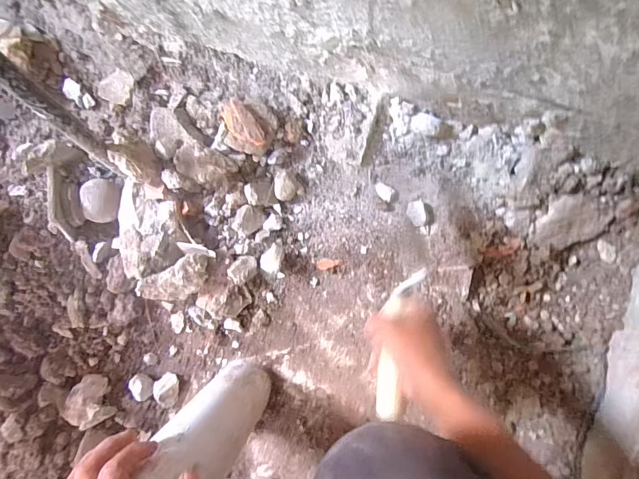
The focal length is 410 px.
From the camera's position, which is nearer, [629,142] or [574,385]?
[629,142]

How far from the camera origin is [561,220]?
21.90 inches

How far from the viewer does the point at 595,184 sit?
1.788 feet

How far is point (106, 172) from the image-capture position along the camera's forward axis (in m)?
0.659

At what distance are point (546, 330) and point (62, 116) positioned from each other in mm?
688

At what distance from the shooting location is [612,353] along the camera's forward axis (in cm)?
56.8

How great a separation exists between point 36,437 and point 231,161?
501 millimetres

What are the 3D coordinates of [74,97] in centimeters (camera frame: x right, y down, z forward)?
(-38.6, -22.3, 64.0)

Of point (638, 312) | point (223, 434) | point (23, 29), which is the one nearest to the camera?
point (223, 434)

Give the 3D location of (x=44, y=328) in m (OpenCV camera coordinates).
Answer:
(-0.441, 0.143, 0.651)

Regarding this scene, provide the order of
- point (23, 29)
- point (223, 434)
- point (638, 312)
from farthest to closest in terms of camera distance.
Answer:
1. point (23, 29)
2. point (638, 312)
3. point (223, 434)

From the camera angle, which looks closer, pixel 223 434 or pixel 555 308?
pixel 223 434

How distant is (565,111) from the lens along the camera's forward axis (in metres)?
0.441

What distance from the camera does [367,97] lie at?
56.3 cm

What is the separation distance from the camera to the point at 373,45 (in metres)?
0.437

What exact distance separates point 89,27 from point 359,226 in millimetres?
501

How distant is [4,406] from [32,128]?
1.426ft

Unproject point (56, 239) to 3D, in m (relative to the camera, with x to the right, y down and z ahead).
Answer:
(-0.401, 0.000, 0.620)

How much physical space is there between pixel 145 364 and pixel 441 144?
0.558 meters

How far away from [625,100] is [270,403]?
583 millimetres

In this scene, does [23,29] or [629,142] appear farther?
[23,29]

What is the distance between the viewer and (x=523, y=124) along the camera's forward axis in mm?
505

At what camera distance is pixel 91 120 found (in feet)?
2.173
